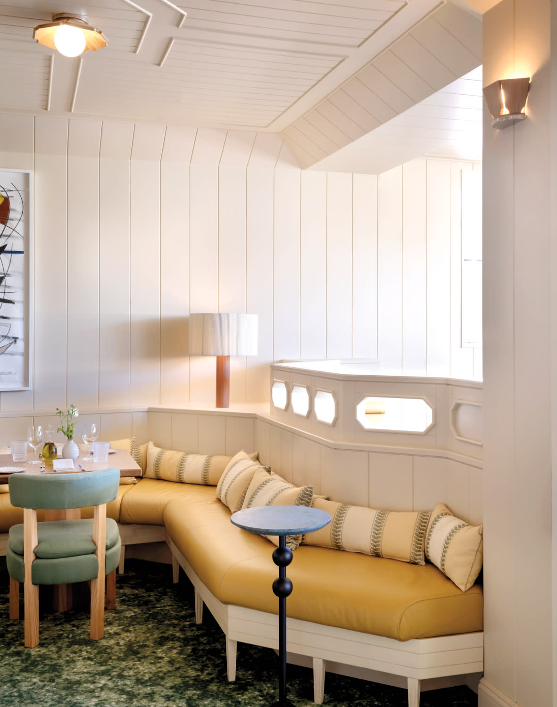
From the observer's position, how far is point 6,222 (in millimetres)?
4520

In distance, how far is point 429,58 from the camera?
3.16 m

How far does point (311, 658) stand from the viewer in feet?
9.47

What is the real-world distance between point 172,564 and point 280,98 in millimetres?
3099

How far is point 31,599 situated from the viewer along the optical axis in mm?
3131

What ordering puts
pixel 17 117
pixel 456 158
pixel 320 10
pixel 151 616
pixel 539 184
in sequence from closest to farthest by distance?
pixel 539 184 → pixel 320 10 → pixel 151 616 → pixel 17 117 → pixel 456 158

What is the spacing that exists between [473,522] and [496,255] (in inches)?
45.4

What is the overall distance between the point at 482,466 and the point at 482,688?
0.89m

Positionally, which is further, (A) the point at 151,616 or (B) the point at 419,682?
(A) the point at 151,616

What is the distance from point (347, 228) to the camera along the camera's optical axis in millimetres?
5301

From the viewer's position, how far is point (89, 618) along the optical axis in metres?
3.51

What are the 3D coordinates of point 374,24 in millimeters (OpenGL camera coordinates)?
(451, 1551, -3018)

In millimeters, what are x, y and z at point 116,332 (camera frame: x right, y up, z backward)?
(-1220, 154, -4812)

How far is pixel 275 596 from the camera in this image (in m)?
2.72

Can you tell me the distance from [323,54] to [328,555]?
254 cm

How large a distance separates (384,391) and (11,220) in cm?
298

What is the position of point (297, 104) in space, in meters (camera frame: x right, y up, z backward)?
(0.12, 1.61, -4.15)

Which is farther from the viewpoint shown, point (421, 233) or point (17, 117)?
point (421, 233)

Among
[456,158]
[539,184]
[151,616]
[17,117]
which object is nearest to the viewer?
[539,184]

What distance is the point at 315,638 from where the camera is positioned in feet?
8.80

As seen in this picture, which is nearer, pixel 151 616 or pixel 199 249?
pixel 151 616

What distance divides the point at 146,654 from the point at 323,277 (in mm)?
3176

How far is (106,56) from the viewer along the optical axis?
3398mm
